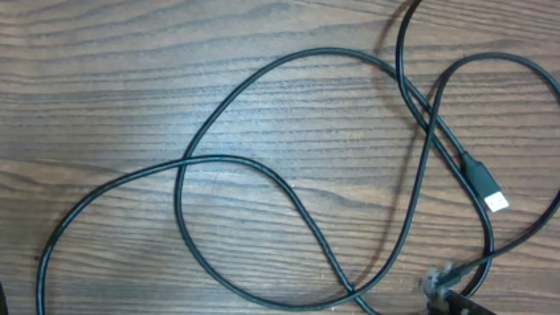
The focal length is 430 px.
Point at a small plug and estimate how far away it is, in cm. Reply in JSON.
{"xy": [475, 171], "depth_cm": 30.5}
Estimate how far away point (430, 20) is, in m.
0.312
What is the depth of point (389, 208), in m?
0.301
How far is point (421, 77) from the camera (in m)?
0.309
